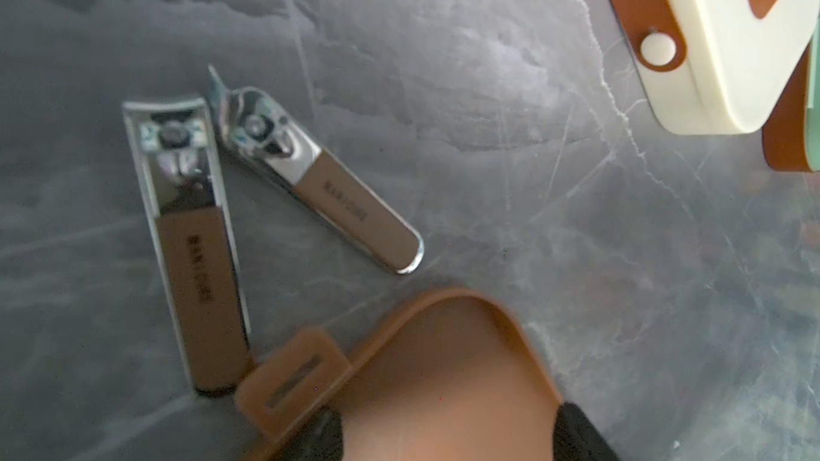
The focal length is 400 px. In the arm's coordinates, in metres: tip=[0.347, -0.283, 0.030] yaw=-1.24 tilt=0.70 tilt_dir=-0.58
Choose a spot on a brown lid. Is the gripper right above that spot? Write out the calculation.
Brown lid: pixel (444, 396)
Spot straight below the gripper: (425, 396)
Error right in the image ≈ 0.007 m
Error up in the image ≈ -0.002 m
Image right, in the arm's axes = (cos(yaw), sin(yaw)) = (cos(-1.24), sin(-1.24)) = (0.325, -0.946)
Image up, in the arm's axes = (-sin(yaw), cos(yaw)) = (0.946, 0.325)
Move = error right × image right + error up × image up = 0.007 × (0.325, -0.946) + (-0.002) × (0.946, 0.325) = (0.000, -0.007) m
Target = tip + move = (0.347, -0.283) + (0.000, -0.007) = (0.347, -0.290) m
Length of the move = √(0.000² + (-0.007)²) = 0.007 m
Lined up (within 0.02 m)? 0.007 < 0.02, so yes
